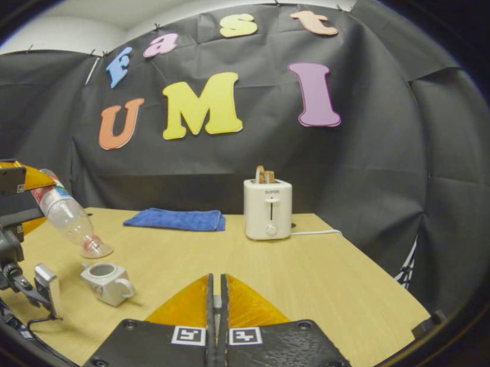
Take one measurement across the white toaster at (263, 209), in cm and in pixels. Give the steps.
Actual size ≈ 12.5 cm
Opposite edges: (243, 209), (291, 209)
Size in the image = 291 − 243 = 48 px
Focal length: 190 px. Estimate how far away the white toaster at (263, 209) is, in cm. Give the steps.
Depth = focal length × actual size ÷ size in the image = 190 × 12.5 ÷ 48 = 49.5 cm
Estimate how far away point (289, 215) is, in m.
0.472
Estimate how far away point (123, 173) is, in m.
0.851
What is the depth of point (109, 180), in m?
0.889
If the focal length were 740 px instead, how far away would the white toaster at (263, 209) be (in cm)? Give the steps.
Depth = focal length × actual size ÷ size in the image = 740 × 12.5 ÷ 48 = 192.7 cm
